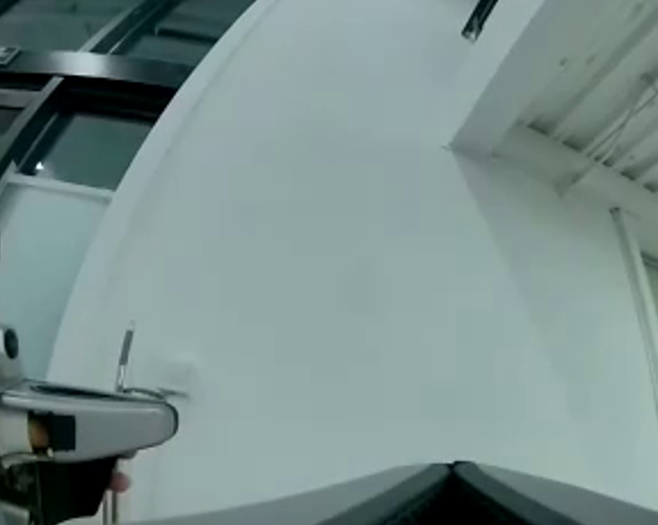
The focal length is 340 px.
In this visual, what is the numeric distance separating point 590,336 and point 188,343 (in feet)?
4.881

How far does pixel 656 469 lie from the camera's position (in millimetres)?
867

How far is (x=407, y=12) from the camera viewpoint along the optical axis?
6.859ft

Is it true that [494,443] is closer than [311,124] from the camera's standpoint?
Yes

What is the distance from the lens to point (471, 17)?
6.466ft

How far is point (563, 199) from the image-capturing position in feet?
4.951

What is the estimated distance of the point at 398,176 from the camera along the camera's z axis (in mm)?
1359

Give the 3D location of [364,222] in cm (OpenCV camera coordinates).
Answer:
(12.0, -14.1, 123.3)

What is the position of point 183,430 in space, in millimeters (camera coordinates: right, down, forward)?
(-396, 414, 866)

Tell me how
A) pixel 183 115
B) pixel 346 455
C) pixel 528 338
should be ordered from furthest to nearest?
pixel 183 115, pixel 528 338, pixel 346 455

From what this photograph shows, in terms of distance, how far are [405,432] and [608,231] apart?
1587mm

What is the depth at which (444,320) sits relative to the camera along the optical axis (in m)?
1.096

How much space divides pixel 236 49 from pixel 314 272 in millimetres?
1205

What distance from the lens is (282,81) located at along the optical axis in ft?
4.993

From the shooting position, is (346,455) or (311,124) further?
(311,124)

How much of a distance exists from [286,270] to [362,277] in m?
0.237

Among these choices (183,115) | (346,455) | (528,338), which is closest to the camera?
(346,455)

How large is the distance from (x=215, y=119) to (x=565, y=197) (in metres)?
1.674

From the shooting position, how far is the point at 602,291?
4.183 feet

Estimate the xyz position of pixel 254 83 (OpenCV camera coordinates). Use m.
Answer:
(-0.347, -0.759, 1.489)

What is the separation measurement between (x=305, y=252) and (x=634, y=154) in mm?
1869

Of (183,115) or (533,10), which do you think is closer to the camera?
(533,10)

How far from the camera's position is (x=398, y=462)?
0.867 meters
